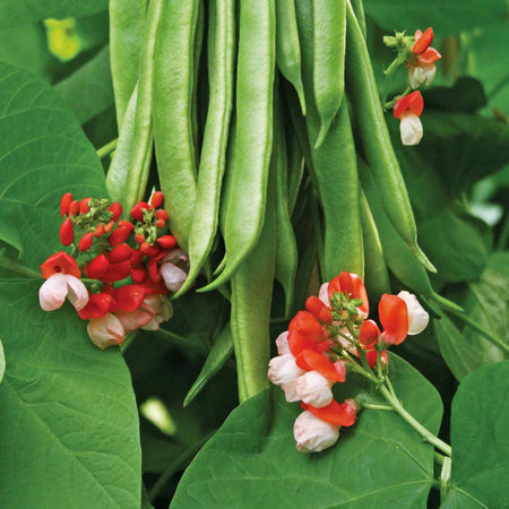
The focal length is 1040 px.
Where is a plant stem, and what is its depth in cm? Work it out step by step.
Location: (415, 422)
Edge pixels: (379, 388), (449, 455)
Size in pixels = √((449 - 379)² + (455 - 388)²) = 97 px
Actual size ≈ 4.6 cm
Distance from the camera = focal length × actual size / size in pixels = 1040 × 4.6 / 97 = 49.3 cm
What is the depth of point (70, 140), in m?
0.563
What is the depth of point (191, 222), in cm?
53.0
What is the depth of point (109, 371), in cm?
52.6
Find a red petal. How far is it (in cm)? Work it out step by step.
Location: (335, 413)
Edge pixels: (302, 407), (355, 416)
Size in pixels = √((355 - 302)² + (416 - 407)²) = 54 px
Actual size ≈ 2.6 cm
Distance from the camera = focal length × actual size / size in pixels = 1040 × 2.6 / 54 = 50.1 cm
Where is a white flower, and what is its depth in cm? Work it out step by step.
Location: (61, 291)
Edge pixels: (39, 293), (87, 291)
Size in pixels = √((87 - 39)² + (293 - 291)²) = 48 px
Actual size ≈ 2.4 cm
Distance from the camera = focal length × actual size / size in pixels = 1040 × 2.4 / 48 = 52.0 cm
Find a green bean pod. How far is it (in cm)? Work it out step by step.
Location: (253, 307)
Edge pixels: (242, 402), (272, 175)
Size in pixels = √((272 - 242)² + (402 - 175)²) = 229 px
Actual size ≈ 11.7 cm
Distance from the camera = focal length × actual size / size in pixels = 1040 × 11.7 / 229 = 53.1 cm
